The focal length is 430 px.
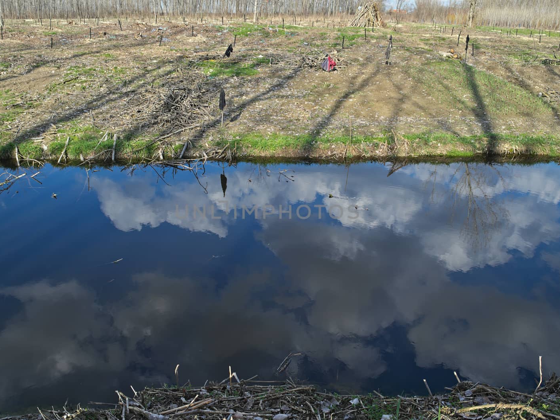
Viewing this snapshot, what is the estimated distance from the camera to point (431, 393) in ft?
19.9

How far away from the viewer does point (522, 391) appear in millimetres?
6394

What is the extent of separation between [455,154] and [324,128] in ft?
17.1

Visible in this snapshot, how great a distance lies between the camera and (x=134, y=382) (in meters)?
6.25

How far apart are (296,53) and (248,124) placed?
1055 centimetres

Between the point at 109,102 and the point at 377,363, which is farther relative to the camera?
the point at 109,102

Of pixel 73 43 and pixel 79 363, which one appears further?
pixel 73 43

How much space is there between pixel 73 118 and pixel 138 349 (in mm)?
13571

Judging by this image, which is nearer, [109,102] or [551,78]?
[109,102]

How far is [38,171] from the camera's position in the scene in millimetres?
14592

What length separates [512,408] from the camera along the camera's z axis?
4.93m

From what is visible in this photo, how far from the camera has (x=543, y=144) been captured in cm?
1756

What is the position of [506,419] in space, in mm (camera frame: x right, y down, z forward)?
(2453, 2270, 4776)

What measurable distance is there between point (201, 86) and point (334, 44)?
11.7 metres

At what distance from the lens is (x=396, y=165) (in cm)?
1625

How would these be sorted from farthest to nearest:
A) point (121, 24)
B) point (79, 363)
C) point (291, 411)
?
point (121, 24) > point (79, 363) > point (291, 411)

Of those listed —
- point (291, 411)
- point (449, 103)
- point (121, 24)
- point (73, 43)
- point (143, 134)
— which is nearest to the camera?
point (291, 411)

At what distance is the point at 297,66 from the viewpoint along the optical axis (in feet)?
79.8

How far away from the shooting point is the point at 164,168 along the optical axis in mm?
15332

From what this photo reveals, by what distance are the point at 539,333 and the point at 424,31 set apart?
3211 cm

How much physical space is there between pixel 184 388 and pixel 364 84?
19.7 metres

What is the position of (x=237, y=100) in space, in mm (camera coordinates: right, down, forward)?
(-2016, -5096, 20147)

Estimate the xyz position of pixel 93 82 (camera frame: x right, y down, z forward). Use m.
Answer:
(-9.06, -6.19, 20.73)
